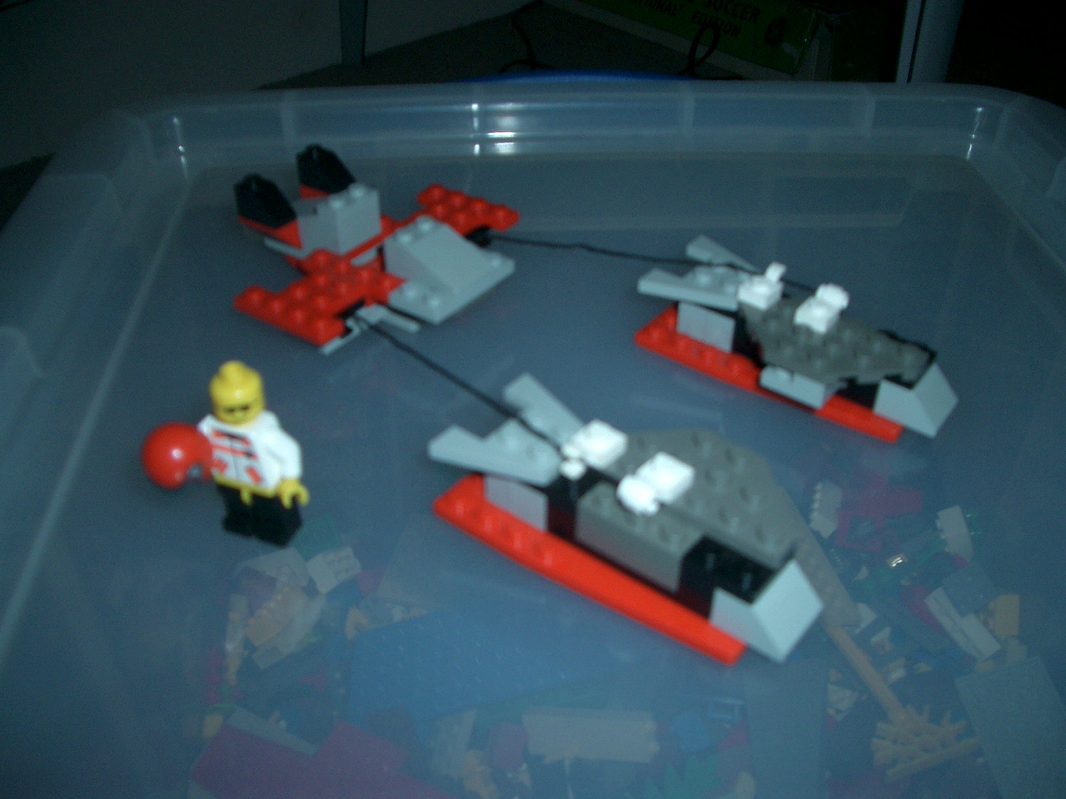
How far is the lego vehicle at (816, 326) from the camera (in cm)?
26.9
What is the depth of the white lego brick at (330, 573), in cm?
50.1
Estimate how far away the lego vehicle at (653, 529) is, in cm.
22.0
